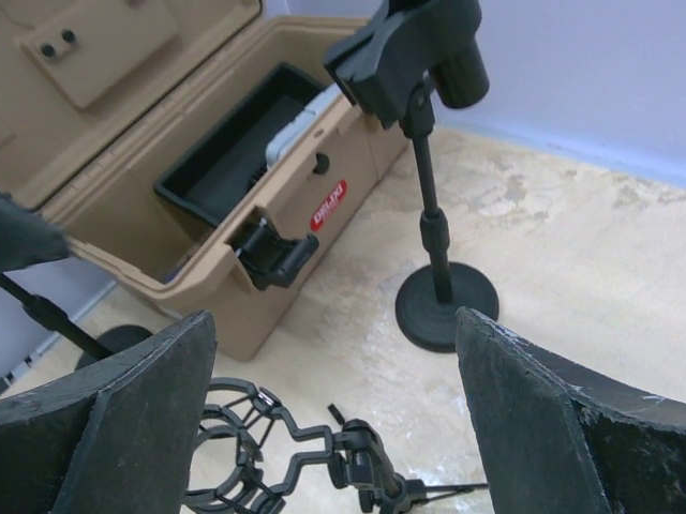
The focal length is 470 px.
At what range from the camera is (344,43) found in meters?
0.281

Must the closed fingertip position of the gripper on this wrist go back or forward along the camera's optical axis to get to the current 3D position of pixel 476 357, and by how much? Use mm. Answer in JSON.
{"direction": "back", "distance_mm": 27}

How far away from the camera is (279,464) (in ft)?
1.470

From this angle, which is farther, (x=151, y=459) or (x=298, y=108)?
(x=298, y=108)

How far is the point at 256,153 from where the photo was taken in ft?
2.177

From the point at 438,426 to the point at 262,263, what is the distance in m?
0.225

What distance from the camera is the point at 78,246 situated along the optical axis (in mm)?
459

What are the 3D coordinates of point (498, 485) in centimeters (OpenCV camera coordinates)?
(3.4, 5.0, 10.1)

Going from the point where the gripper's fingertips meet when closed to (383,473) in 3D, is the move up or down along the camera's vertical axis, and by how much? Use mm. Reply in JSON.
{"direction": "down", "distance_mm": 114}

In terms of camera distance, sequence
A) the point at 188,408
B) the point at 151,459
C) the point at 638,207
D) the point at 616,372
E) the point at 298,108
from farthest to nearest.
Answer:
the point at 298,108 > the point at 638,207 > the point at 616,372 > the point at 188,408 > the point at 151,459

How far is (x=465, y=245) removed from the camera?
21.87 inches

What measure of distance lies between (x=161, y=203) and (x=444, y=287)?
37.0cm

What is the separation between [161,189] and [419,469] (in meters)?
0.426

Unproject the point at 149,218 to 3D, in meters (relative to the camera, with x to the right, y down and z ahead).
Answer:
(-0.245, -0.048, 0.585)

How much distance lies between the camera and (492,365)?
0.109 metres

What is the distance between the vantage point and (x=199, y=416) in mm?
126

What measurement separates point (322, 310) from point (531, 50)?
1.321 ft

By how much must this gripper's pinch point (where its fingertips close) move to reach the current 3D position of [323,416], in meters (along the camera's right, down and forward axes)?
(-0.016, 0.133, 0.320)

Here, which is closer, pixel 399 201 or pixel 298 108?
pixel 399 201

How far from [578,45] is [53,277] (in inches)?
29.15

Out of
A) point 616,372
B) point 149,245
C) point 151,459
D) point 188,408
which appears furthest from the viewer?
point 149,245

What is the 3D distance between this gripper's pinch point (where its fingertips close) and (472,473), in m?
0.322

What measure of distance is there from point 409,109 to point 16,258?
235 mm

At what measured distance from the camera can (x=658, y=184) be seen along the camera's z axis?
0.542m

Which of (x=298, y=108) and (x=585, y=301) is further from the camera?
(x=298, y=108)

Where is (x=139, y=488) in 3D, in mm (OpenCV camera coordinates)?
(-40, 46, 90)

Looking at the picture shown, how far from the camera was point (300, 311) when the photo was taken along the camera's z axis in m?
0.556
